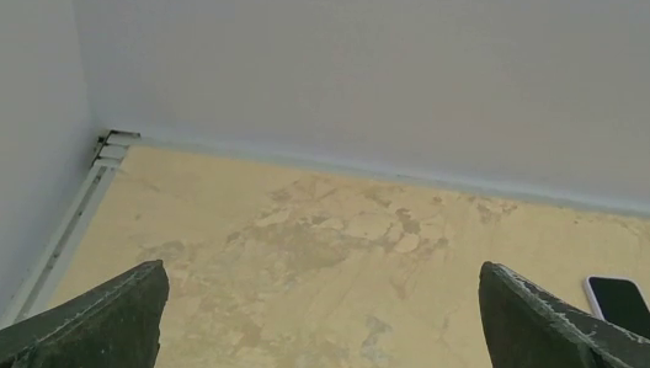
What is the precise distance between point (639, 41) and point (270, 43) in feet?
1.523

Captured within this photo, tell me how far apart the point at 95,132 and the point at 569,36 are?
0.660 metres

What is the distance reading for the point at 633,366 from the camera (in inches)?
2.88

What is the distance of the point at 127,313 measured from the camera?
12.1cm

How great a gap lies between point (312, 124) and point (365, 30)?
0.164 m

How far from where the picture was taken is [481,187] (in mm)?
794

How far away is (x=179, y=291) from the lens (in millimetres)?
594

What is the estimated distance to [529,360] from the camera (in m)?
0.105

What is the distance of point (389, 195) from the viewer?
75.7 centimetres

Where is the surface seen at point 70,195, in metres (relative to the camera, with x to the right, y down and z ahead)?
(-0.330, 0.014, 0.702)

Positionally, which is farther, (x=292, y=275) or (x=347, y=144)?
(x=347, y=144)

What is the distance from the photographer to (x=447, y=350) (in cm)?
58.3

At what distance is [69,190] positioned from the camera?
70.2 cm

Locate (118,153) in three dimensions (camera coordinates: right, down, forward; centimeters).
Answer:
(-28.7, -4.3, 75.1)

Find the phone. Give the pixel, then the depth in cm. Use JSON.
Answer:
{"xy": [625, 308], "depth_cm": 64.8}

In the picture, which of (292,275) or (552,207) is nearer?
(292,275)

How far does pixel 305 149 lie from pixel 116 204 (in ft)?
0.890

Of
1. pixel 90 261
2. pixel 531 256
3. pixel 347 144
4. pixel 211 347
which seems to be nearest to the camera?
pixel 211 347
